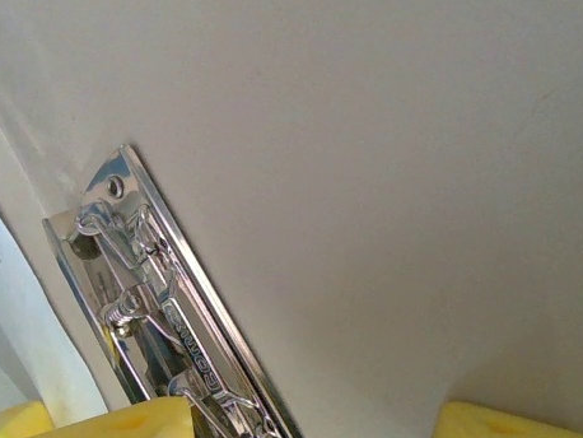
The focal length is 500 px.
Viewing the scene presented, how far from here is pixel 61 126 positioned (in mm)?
142

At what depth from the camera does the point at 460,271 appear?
3.19 inches

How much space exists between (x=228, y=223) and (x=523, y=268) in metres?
0.061

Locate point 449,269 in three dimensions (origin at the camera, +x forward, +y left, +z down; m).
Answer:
(0.082, -0.026, 0.008)

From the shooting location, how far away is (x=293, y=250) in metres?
0.101

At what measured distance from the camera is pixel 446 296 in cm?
8.3

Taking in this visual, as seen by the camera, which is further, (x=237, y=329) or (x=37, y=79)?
(x=37, y=79)

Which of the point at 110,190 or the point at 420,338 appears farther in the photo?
the point at 110,190

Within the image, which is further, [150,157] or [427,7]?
[150,157]

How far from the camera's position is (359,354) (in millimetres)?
96

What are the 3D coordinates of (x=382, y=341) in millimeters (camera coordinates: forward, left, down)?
(93, -17, 23)

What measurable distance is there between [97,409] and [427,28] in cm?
15.2

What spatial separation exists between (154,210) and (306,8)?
58 millimetres

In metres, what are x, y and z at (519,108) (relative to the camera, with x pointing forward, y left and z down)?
(0.071, -0.033, -0.016)

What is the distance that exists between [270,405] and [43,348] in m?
0.107

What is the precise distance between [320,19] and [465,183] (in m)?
0.038

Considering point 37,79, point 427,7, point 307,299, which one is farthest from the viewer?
point 37,79

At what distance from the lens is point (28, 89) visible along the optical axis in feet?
0.486

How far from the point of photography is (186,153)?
11.4 cm

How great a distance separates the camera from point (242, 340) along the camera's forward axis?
11.5 centimetres

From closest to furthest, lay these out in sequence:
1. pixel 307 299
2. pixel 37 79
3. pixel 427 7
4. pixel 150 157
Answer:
pixel 427 7 < pixel 307 299 < pixel 150 157 < pixel 37 79

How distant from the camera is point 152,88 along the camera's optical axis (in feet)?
0.383

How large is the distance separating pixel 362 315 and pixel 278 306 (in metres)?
0.021
